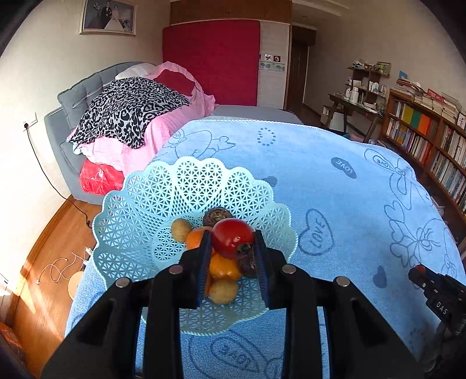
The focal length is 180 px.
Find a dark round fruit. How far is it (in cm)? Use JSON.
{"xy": [217, 213], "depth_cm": 22.1}
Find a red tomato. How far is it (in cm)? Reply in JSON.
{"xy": [230, 233], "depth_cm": 11.1}
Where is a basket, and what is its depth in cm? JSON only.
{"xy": [134, 246], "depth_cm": 18.3}
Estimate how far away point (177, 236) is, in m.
0.196
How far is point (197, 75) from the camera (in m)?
2.780
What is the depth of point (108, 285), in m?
0.110
